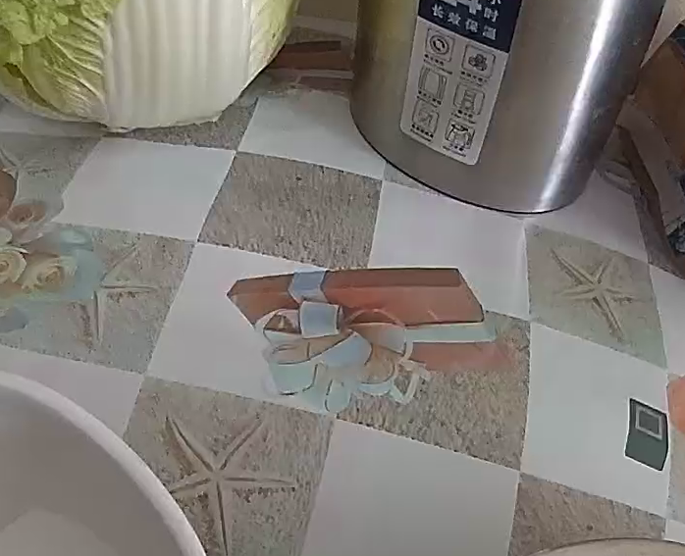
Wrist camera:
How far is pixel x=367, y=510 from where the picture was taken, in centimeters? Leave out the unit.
17.9
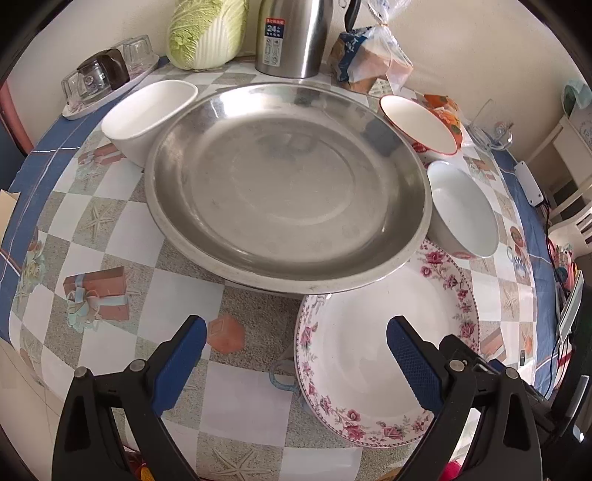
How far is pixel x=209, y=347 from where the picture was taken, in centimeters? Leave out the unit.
15.4
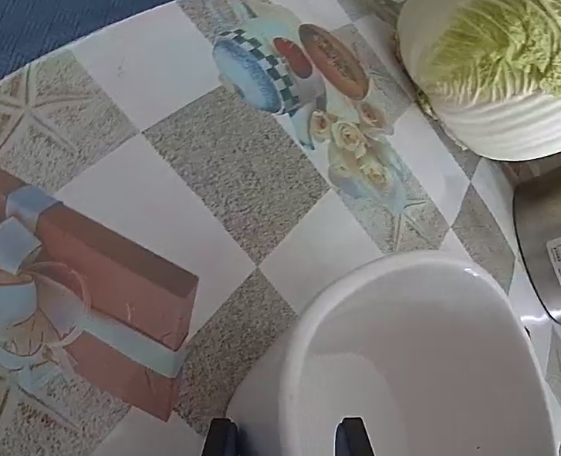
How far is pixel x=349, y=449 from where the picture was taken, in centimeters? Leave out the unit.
9.6
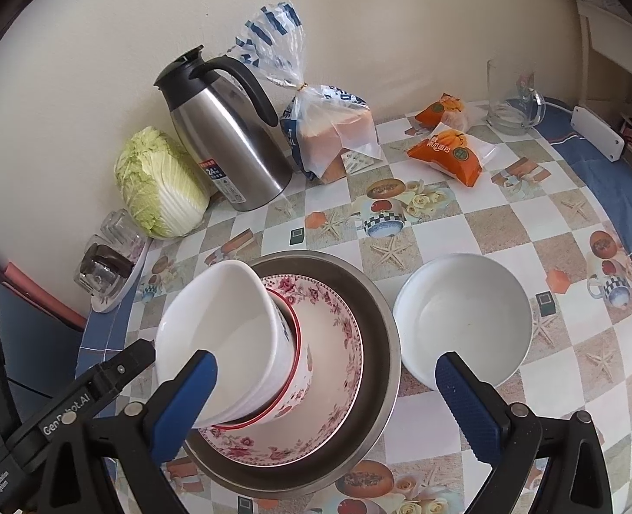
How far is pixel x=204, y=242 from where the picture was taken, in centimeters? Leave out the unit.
44.2
